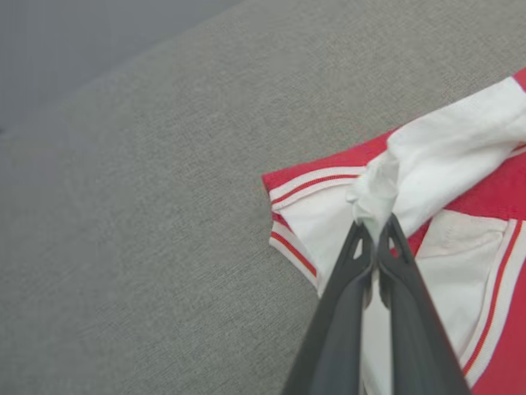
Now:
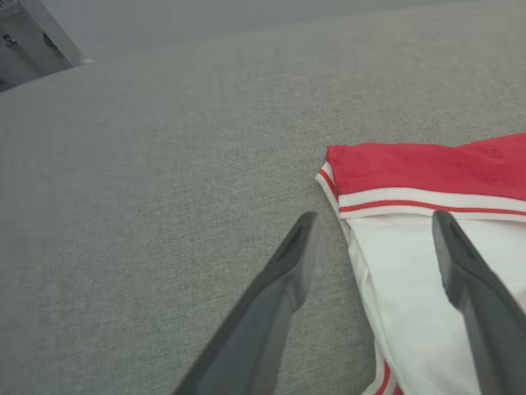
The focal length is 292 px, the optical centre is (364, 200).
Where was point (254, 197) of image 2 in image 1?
[216, 275]
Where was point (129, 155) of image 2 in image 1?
[70, 266]
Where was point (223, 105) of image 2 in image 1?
[144, 175]
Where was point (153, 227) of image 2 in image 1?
[129, 338]
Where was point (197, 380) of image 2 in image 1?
on the gripper
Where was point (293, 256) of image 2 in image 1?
on the gripper
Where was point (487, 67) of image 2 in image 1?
[411, 45]
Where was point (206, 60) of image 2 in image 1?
[104, 118]
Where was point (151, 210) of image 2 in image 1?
[120, 320]
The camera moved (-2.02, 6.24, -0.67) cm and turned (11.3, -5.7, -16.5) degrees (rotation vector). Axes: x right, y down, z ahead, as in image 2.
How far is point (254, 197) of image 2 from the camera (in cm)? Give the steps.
In image 1: (216, 275)
Lens distortion: small
Without the rotation = (216, 275) rotated by (-11.3, 5.7, 16.5) degrees = (220, 291)
Shift in y = 291 - 197 = 94 px
Pixels from centre = 291 - 200 = 91 px
Depth = (focal length × move down - pixels from centre × move ahead) / shift = (292 × 6.24 - 91 × (-0.67)) / 94 = (1822.08 - (-60.97)) / 94 = 1883.05 / 94 = 20.0 cm
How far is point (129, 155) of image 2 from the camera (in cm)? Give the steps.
In image 1: (70, 266)
Lens distortion: too large to triangulate
Depth ≈ 21.8 cm
